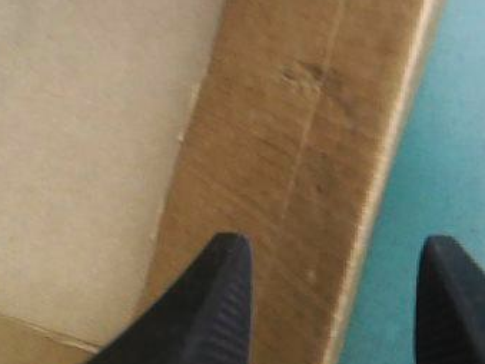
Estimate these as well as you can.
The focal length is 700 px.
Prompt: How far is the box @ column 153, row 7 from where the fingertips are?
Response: 0.168 m

